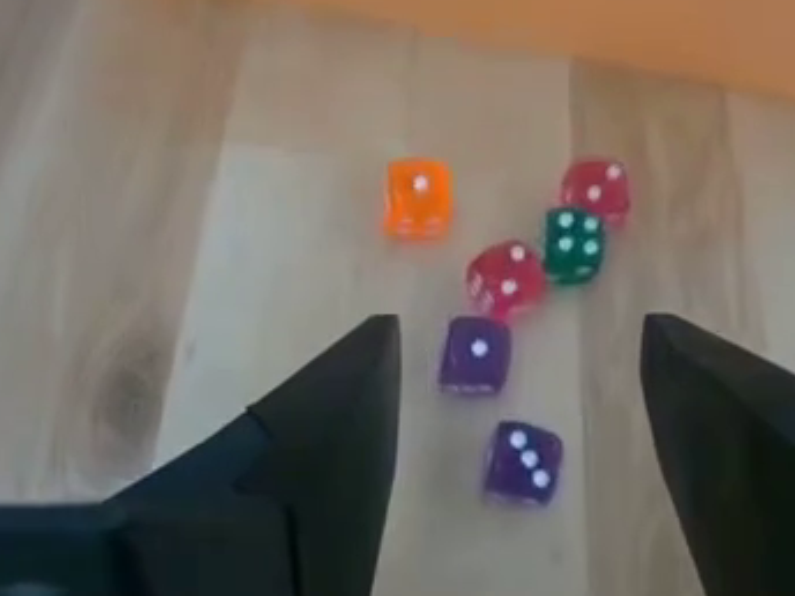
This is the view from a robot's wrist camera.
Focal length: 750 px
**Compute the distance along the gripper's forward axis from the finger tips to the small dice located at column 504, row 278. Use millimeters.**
That'd be 50 millimeters.

